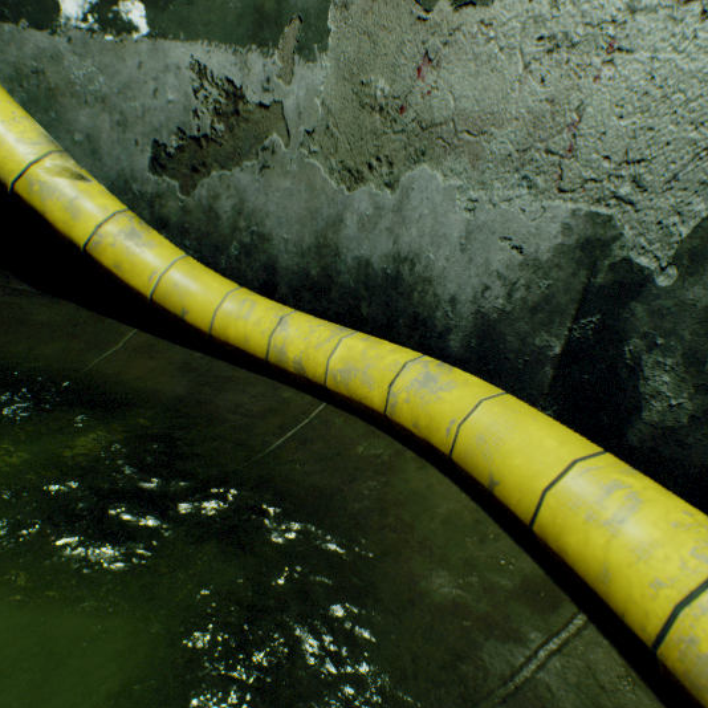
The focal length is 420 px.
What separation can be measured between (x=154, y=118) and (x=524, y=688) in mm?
3740

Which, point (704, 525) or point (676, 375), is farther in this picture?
point (676, 375)

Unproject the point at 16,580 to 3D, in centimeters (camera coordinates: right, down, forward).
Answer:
(-127, 85, 158)

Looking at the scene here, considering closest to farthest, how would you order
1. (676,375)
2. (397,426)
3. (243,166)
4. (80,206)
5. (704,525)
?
1. (704,525)
2. (676,375)
3. (397,426)
4. (80,206)
5. (243,166)

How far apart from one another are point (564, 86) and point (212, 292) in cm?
214

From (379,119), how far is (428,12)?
520mm

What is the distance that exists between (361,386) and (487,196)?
44.6 inches

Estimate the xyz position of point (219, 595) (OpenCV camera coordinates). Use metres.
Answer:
(-0.49, 0.88, 1.50)

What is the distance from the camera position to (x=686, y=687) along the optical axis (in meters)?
0.99

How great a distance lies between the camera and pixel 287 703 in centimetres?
120

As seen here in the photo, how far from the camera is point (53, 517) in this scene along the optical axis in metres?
1.89

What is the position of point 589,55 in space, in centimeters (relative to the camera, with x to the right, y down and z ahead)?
(92, -116, 170)

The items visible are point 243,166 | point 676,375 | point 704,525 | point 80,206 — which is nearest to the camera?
point 704,525

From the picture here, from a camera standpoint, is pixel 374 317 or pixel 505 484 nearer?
pixel 505 484

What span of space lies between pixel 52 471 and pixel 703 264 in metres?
2.79

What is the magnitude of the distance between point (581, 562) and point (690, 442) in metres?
0.57

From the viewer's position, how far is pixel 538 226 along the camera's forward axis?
190 centimetres

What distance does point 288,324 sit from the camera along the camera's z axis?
2.61m

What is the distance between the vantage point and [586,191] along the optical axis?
1724 mm

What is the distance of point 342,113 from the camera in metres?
2.58

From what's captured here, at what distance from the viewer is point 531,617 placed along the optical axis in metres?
1.40

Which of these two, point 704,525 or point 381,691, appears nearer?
point 704,525

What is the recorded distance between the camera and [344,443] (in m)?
2.30
